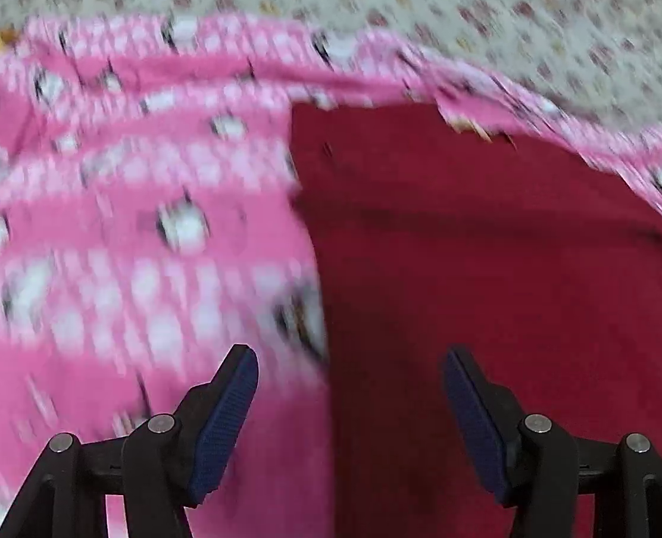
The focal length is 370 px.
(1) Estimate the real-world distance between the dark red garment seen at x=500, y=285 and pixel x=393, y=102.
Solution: It comes to 0.247m.
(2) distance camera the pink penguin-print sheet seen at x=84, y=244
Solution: About 0.198m from the camera.
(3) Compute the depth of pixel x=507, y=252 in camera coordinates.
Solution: Approximately 0.229m.
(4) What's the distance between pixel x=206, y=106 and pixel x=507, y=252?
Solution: I'd say 0.323m.
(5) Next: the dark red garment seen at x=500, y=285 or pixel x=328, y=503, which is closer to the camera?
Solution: Pixel x=328, y=503, it seems.
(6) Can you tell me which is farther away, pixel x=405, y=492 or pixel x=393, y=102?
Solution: Pixel x=393, y=102 sits farther back.
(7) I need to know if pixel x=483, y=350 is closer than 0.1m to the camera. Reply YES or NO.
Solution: NO
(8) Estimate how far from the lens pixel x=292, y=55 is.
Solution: Approximately 0.368m.
